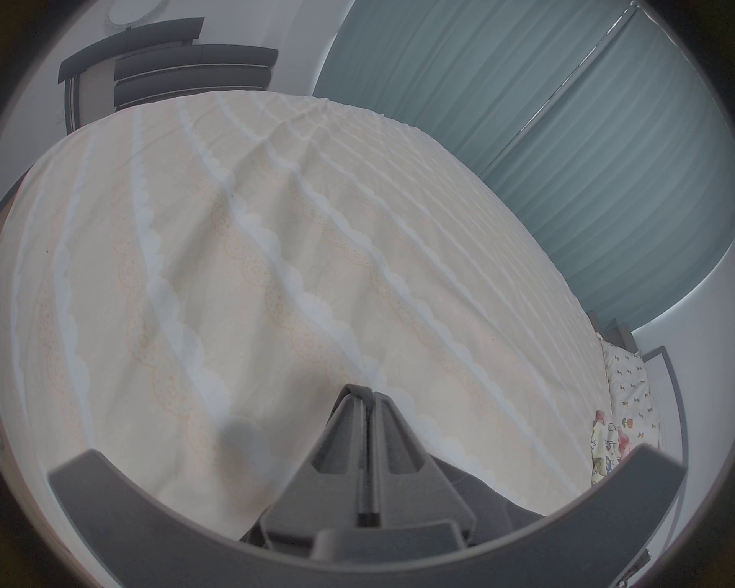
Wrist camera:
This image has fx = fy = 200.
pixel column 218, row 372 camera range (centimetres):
8.1
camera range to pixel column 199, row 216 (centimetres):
11.2
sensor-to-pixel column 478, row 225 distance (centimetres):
37.0
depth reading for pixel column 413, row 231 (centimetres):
22.6
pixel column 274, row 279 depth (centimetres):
11.9
